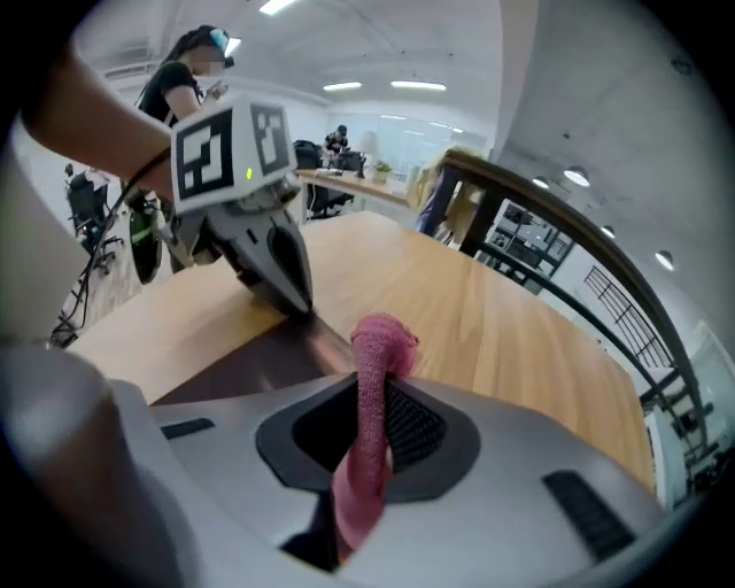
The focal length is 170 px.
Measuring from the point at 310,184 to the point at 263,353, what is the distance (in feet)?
4.577

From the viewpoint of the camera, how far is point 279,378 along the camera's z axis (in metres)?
0.131

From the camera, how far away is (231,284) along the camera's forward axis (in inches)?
7.60

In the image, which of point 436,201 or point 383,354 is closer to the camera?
point 383,354

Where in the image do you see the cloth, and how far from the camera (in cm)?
[378, 346], 9.9 cm

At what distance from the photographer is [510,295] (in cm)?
33.0

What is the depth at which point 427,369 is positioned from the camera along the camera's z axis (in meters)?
0.168

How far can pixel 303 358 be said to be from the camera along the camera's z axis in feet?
0.493

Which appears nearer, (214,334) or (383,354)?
(383,354)

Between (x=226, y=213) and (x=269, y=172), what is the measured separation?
0.133ft

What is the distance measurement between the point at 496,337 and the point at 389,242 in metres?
0.279

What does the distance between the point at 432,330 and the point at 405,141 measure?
5.410 meters

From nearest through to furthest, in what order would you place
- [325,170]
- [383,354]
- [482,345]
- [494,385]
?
[383,354]
[494,385]
[482,345]
[325,170]

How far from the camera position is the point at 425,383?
91 millimetres

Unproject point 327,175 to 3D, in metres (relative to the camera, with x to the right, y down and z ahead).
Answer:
(-0.294, -0.766, 1.027)

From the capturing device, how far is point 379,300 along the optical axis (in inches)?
9.14

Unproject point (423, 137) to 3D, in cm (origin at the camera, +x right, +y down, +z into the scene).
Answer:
(133.9, -391.9, 352.3)

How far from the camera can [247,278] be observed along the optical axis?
0.429 ft
